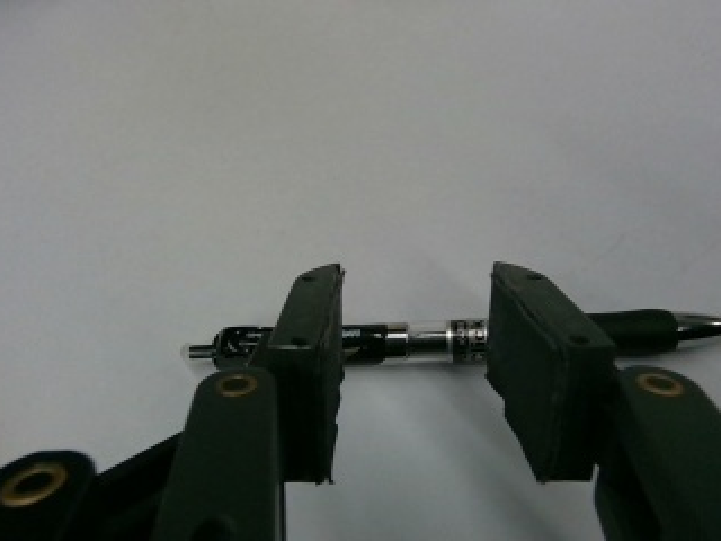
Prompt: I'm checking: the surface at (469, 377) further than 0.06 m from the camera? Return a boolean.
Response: True

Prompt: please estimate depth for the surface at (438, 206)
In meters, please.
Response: 0.16 m

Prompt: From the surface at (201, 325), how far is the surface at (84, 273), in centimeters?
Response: 5 cm

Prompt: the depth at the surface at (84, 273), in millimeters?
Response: 174 mm

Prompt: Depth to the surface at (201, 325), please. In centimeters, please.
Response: 16 cm

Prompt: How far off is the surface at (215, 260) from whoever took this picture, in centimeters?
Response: 17 cm

